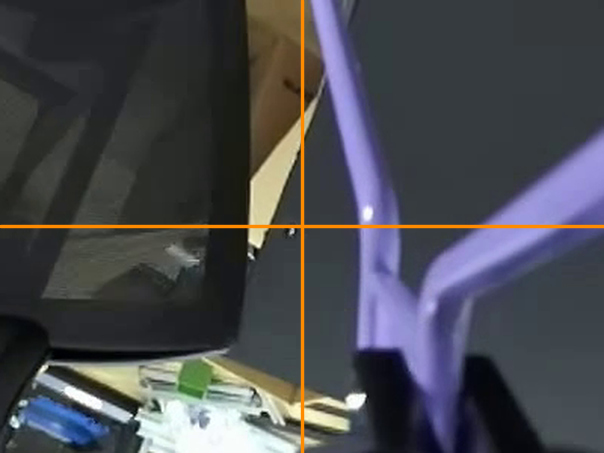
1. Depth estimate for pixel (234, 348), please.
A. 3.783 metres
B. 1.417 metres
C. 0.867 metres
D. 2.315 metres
C
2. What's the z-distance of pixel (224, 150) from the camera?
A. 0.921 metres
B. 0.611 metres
A
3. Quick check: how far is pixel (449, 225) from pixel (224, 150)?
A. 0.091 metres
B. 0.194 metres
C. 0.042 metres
B
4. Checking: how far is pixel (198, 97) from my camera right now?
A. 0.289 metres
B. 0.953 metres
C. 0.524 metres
B
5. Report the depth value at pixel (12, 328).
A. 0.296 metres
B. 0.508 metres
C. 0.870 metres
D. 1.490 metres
C
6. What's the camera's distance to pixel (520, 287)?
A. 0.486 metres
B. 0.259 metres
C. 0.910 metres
C
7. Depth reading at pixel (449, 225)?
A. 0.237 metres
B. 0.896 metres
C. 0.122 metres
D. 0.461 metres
B
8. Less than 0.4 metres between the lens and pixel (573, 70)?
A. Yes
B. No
B
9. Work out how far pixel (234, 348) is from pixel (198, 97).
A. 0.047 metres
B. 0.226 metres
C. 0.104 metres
B
